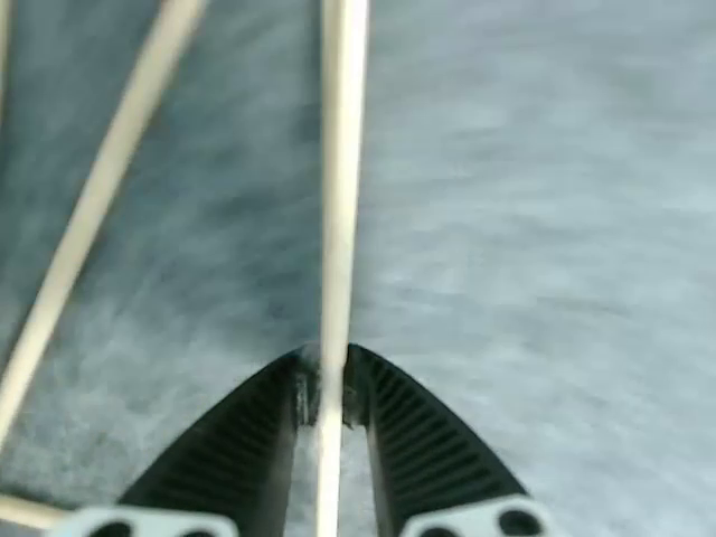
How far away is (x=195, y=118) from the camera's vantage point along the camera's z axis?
0.130 metres

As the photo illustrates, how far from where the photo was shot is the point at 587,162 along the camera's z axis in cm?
13.5

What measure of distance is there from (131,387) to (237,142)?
0.257 feet

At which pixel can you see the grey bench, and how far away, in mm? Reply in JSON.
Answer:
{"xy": [559, 224], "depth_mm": 139}

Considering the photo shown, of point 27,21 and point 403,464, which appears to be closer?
point 403,464

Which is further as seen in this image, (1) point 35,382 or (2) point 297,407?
(1) point 35,382

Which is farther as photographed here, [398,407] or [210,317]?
[210,317]

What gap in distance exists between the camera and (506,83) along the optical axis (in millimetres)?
128

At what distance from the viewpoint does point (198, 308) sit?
0.143m

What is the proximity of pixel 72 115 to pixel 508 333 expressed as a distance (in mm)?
129

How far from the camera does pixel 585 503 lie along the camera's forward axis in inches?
6.41

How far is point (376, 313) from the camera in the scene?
0.470 ft

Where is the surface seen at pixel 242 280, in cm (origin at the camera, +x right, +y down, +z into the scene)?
(-3.6, 0.3, 14.1)

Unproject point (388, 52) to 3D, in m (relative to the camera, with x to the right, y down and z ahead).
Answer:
(0.005, -0.054, 0.125)

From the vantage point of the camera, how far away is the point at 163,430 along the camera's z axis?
0.499 feet

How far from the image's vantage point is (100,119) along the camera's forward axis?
5.07 inches

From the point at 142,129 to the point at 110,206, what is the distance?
23 mm
